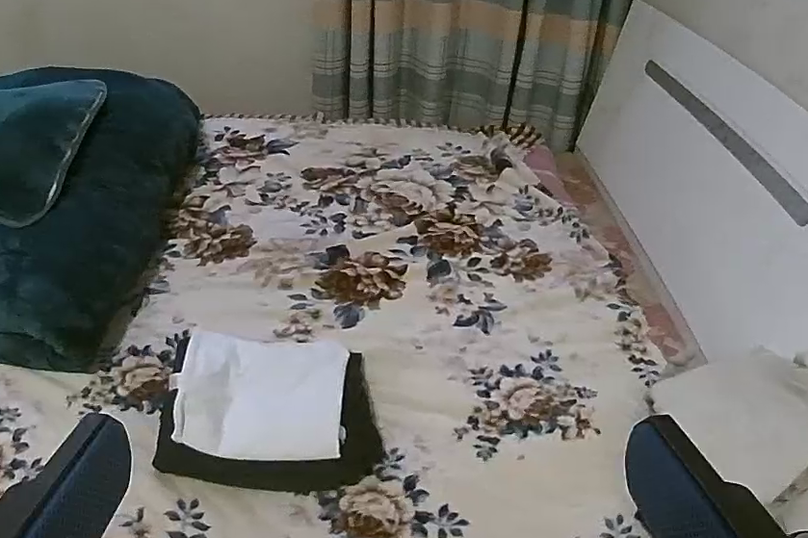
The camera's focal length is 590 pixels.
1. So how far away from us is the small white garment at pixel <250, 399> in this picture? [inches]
36.4 inches
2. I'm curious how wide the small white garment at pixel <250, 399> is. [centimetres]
27.1 centimetres
